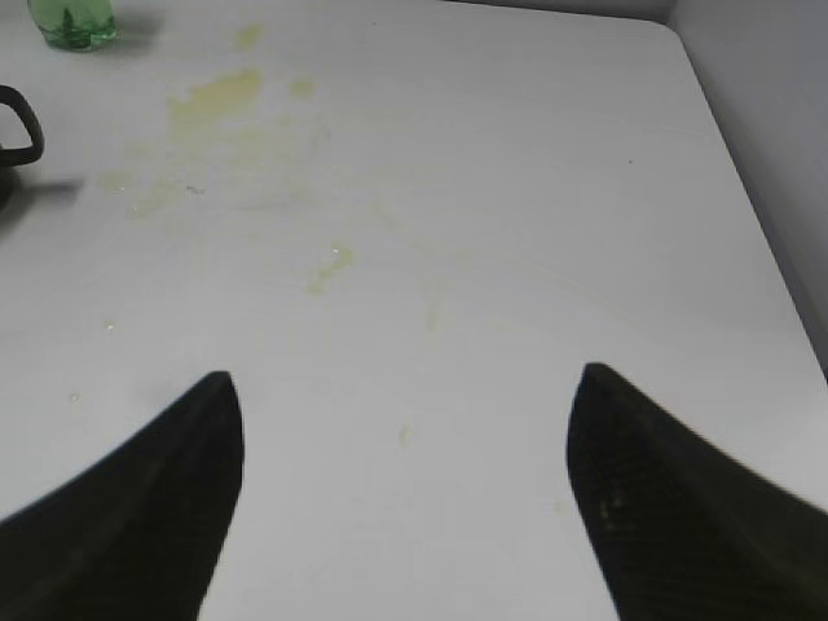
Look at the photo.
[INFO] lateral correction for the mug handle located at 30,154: Left.
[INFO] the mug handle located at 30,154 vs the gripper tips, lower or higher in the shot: Higher.
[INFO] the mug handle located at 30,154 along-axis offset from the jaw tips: 0.301 metres.
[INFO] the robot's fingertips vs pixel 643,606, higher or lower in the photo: Higher.
